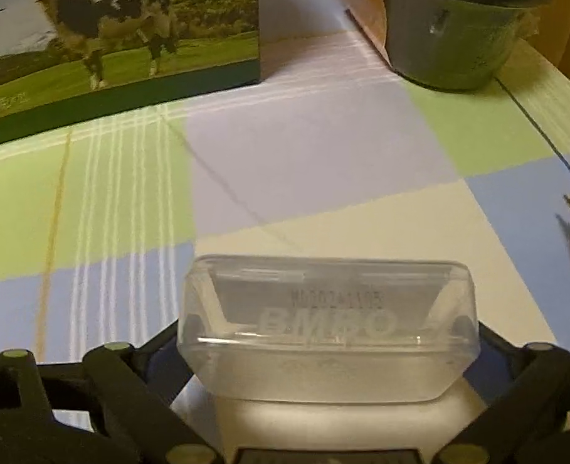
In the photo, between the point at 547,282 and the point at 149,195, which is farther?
the point at 149,195

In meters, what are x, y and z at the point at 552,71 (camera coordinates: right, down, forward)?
(0.208, -0.124, 0.307)

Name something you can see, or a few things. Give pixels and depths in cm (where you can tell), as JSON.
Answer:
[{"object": "checked tablecloth", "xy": [313, 149], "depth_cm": 25.2}, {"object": "clear plastic box", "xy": [332, 331]}]

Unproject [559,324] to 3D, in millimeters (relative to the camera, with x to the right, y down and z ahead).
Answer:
(121, 43, 180)

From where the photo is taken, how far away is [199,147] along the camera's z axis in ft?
0.835

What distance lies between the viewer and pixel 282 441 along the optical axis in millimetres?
158

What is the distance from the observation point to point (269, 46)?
321mm

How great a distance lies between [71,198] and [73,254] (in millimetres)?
38

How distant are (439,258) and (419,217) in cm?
2.5

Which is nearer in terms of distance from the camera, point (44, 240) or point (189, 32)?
point (44, 240)

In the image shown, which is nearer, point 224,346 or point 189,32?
point 224,346

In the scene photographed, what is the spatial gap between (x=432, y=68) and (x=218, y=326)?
0.747 feet

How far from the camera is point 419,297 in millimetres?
113

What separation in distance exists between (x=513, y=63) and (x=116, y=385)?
34.7 centimetres

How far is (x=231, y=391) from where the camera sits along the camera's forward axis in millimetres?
141

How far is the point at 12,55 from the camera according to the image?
0.220 m

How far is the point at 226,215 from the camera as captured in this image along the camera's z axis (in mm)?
224

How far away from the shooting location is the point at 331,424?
0.162m
